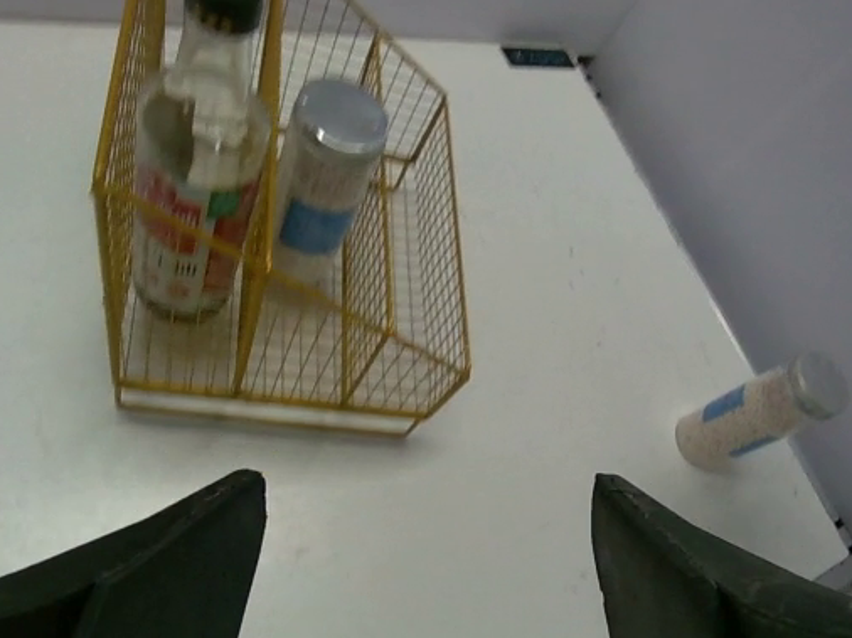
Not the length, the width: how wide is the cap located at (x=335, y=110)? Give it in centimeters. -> Roughly 5.6 centimeters
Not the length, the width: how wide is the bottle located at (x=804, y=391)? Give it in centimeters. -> Roughly 5.6 centimeters
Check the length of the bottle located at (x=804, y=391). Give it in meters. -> Roughly 0.158 meters
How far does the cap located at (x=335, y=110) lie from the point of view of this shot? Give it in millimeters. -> Roughly 394 millimeters
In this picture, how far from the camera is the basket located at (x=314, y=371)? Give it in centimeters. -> Roughly 52.3 centimeters
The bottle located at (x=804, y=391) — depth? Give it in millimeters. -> Roughly 537 millimeters
